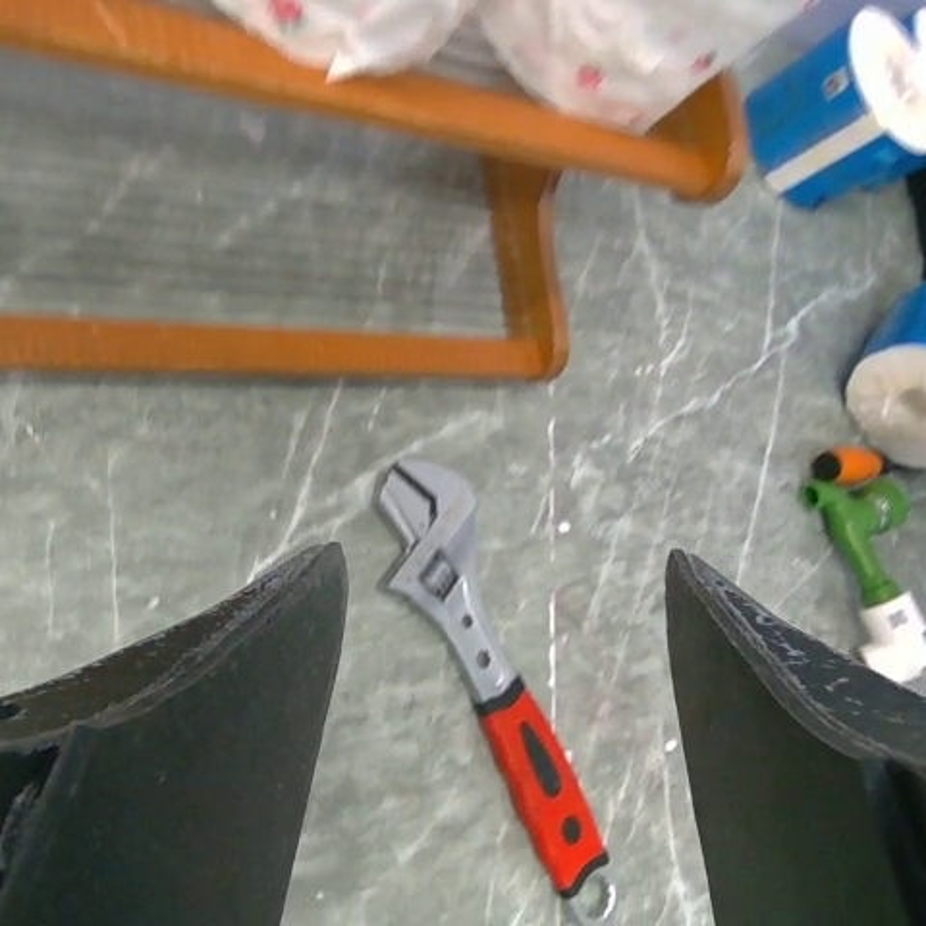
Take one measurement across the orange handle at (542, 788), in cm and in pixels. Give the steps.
Physical size ≈ 3.4 cm
Edge pixels: (514, 801), (574, 774)
Size in pixels = √((574 − 514)² + (801 − 774)²) = 66 px
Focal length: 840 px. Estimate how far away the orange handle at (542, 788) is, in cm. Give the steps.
Distance from the camera = focal length × physical size ÷ size in pixels = 840 × 3.4 ÷ 66 = 43.3 cm
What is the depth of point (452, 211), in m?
0.469
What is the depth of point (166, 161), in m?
0.376
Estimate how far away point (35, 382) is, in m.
0.331
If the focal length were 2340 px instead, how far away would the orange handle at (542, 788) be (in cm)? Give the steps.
Distance from the camera = focal length × physical size ÷ size in pixels = 2340 × 3.4 ÷ 66 = 120.5 cm
